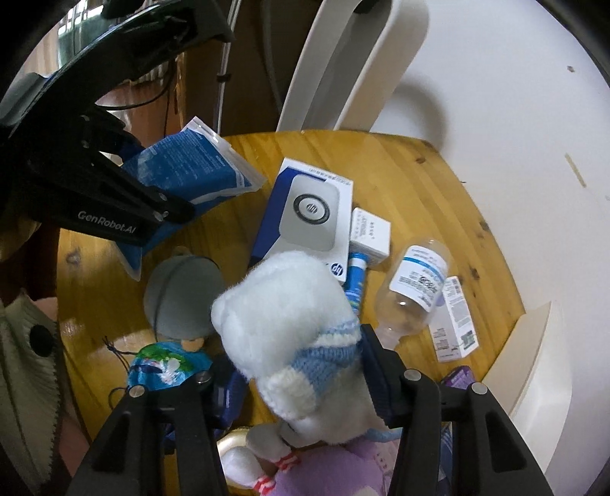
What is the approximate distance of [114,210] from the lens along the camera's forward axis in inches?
3.37

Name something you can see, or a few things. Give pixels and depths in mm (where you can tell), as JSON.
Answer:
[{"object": "blue tube", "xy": [356, 279], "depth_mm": 198}, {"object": "purple plush", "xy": [342, 469]}, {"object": "small white box", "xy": [369, 233], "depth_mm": 206}, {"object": "white-and-blue HP box", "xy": [305, 214], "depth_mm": 191}, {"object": "clear bottle", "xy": [415, 290]}, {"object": "small carton", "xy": [455, 321], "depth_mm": 200}]

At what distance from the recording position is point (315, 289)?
0.309 feet

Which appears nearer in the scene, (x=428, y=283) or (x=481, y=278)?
(x=428, y=283)

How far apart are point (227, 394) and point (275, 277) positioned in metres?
0.048

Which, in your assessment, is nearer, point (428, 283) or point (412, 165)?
point (428, 283)

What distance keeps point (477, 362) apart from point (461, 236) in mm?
188

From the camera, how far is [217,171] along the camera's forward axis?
15.0cm

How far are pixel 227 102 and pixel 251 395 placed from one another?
75.6cm

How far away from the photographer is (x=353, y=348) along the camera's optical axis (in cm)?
9.5

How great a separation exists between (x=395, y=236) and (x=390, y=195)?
0.063 m

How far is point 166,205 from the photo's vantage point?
0.125 metres

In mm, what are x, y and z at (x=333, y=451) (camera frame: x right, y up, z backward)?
(17, -120, -116)

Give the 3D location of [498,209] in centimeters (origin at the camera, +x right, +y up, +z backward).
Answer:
(37.5, 11.0, -34.0)

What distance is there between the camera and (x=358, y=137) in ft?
1.038

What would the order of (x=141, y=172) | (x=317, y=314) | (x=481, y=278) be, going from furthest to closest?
(x=481, y=278) → (x=141, y=172) → (x=317, y=314)

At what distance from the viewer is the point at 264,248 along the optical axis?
171 mm

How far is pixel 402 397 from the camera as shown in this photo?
6.7cm
